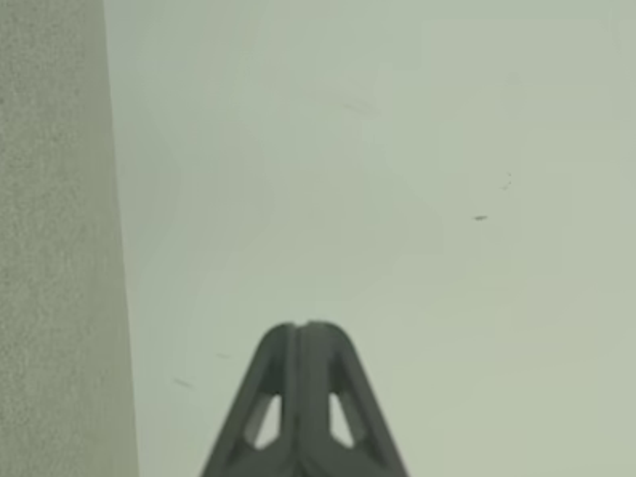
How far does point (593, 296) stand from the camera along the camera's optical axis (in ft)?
2.007

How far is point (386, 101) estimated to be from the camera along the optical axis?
564 mm

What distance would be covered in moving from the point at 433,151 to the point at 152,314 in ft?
0.883

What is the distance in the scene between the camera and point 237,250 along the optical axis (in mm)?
624

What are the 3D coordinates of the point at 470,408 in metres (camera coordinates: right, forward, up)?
(0.128, 0.668, -0.146)

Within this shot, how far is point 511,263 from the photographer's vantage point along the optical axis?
0.609 metres

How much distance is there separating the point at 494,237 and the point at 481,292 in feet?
0.156

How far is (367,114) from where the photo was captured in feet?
1.866

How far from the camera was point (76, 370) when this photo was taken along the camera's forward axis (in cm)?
32.3

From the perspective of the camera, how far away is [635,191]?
1.882ft

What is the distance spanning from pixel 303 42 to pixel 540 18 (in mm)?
160

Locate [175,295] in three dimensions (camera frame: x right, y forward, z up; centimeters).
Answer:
(-12.0, 64.6, -4.7)

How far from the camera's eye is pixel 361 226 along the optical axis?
608 mm

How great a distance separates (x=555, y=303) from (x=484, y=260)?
0.221ft

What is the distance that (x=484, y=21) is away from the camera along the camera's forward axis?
0.536 metres

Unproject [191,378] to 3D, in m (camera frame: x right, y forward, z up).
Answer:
(-0.114, 0.684, -0.124)

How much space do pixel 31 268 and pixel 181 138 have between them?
330 millimetres
